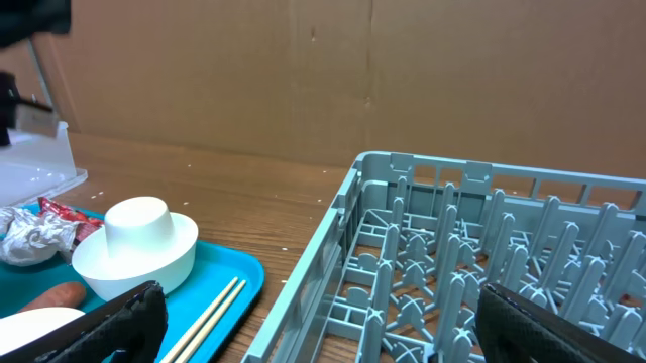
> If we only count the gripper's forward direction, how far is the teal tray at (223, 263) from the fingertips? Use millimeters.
238 mm
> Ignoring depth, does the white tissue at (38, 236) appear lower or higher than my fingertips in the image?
higher
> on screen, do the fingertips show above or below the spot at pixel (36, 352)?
above
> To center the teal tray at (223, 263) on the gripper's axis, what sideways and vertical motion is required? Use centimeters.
11.6 cm left, then 17.9 cm down
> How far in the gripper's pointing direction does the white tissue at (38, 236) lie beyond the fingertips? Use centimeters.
23.5 cm
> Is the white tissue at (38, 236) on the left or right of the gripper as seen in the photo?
left
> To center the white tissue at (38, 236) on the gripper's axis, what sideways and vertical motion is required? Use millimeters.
322 mm left, then 140 mm down
